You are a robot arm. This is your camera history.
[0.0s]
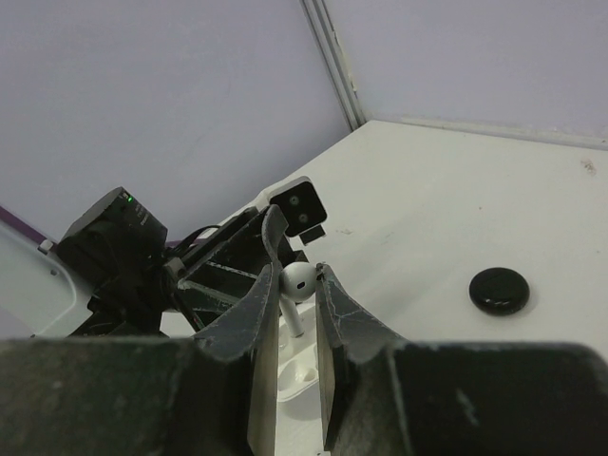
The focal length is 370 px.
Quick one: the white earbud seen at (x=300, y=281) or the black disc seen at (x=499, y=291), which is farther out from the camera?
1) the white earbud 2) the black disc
2
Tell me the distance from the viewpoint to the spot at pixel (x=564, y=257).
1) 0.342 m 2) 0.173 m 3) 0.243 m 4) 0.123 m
1
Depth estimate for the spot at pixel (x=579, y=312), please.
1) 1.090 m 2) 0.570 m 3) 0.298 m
3
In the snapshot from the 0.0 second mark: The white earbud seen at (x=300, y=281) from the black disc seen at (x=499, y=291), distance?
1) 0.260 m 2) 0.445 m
1
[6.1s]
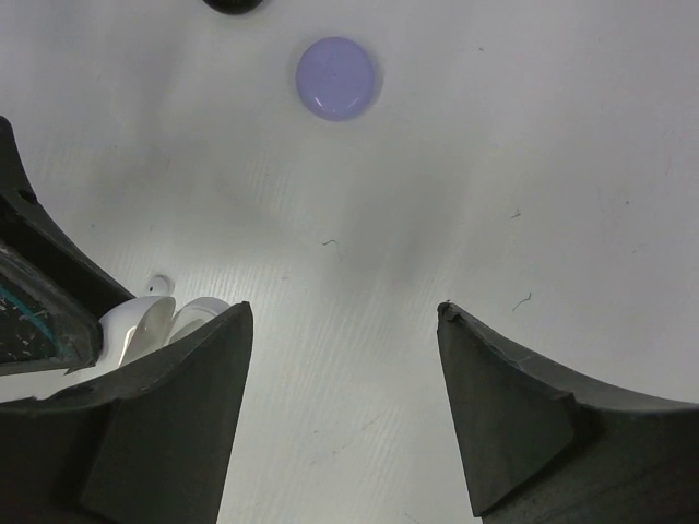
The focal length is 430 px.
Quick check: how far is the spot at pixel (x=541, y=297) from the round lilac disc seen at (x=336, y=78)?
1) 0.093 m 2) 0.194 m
2
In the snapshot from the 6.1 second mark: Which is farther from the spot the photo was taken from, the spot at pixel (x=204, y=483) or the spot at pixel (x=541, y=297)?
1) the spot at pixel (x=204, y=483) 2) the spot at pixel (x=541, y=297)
2
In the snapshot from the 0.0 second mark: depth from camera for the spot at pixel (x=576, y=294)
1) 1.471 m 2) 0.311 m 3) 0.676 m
2
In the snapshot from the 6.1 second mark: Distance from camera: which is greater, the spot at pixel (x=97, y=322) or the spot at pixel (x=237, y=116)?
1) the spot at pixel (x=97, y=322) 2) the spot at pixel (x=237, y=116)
2
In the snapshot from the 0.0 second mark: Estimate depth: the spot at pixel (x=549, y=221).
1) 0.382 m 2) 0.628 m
1
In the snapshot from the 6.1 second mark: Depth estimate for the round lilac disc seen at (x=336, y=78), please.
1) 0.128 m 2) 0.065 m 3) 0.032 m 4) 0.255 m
4
